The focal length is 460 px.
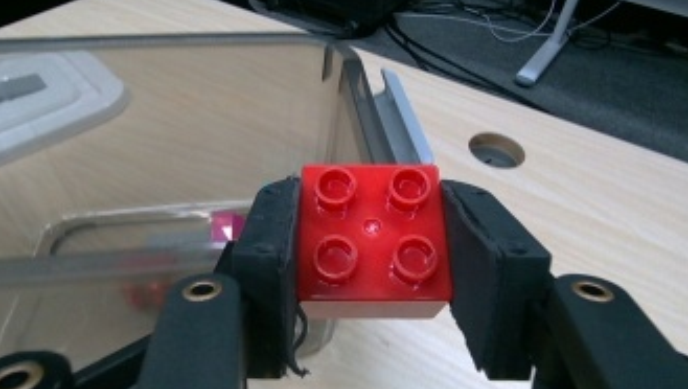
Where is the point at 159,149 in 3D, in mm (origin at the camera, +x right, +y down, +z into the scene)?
(-125, -30, 303)

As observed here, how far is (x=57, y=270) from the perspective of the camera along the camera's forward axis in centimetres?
14.6

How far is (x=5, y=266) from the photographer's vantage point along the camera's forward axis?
0.15m

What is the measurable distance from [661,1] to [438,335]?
189.8 centimetres

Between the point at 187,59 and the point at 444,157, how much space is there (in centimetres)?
23.0

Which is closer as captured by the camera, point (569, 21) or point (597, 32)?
point (569, 21)

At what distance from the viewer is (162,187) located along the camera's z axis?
32.2cm

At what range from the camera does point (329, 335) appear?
0.26 metres

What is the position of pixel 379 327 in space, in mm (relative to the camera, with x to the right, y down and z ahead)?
(22, 82, 282)

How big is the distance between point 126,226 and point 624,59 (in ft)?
6.96

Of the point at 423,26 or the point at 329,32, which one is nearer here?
the point at 329,32

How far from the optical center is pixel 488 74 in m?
1.72

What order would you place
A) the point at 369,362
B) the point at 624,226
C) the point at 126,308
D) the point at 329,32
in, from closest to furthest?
the point at 126,308 → the point at 369,362 → the point at 624,226 → the point at 329,32

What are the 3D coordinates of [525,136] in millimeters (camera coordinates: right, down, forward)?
(170, -54, 428)

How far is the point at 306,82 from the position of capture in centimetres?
28.3

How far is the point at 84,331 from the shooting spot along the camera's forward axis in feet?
0.65

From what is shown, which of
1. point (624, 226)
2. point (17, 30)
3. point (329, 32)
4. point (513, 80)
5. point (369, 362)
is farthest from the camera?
point (329, 32)

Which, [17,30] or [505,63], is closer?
[17,30]

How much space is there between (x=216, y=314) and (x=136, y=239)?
0.933ft

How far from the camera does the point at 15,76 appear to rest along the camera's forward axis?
0.25 meters

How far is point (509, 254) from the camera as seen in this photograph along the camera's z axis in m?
0.07

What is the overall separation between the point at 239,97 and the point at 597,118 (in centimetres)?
160.2

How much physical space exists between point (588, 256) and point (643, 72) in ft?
6.15
